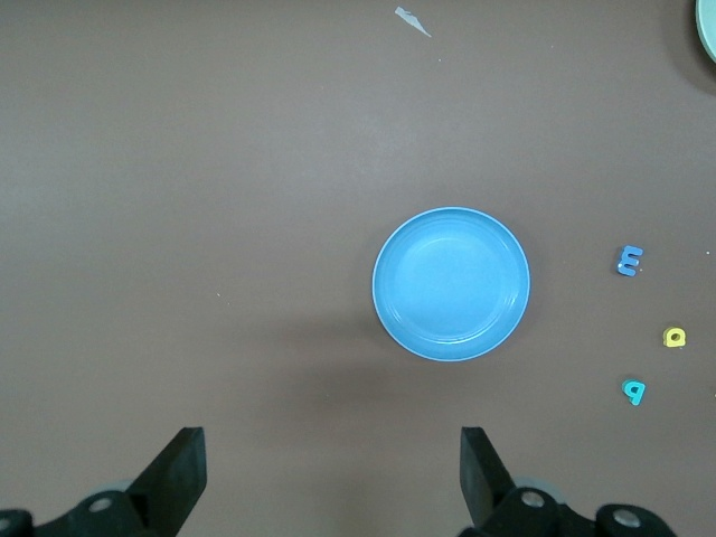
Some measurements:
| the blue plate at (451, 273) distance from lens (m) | 0.562 |
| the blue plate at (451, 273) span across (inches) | 7.7 |
